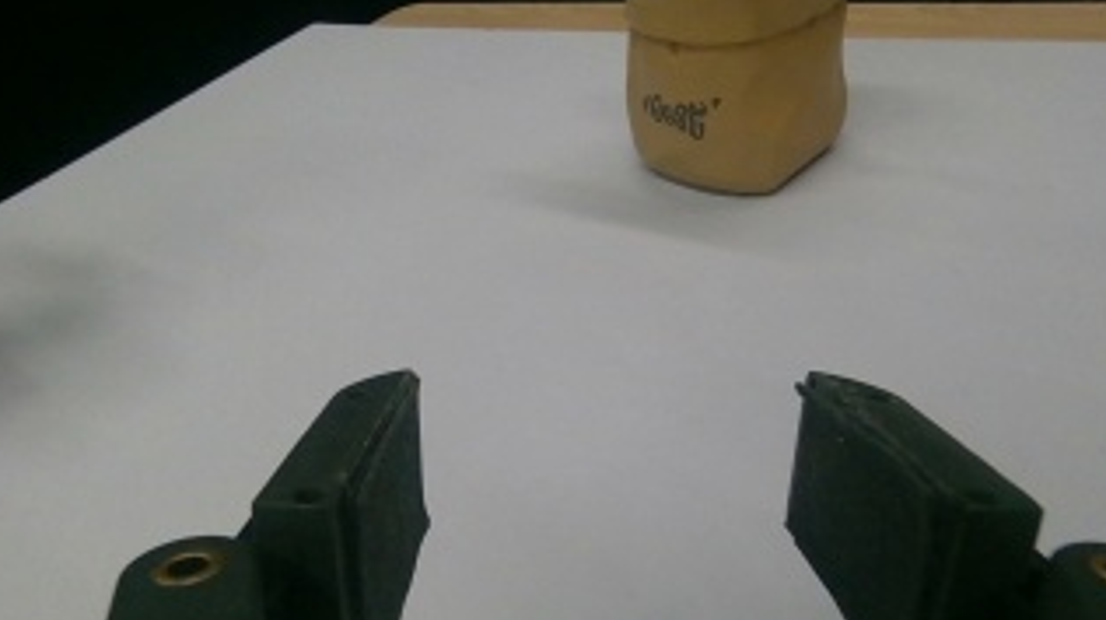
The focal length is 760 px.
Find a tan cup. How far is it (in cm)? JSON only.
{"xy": [736, 99], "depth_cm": 26.4}
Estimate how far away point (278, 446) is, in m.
0.256
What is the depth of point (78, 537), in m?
0.247
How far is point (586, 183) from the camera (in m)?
0.331
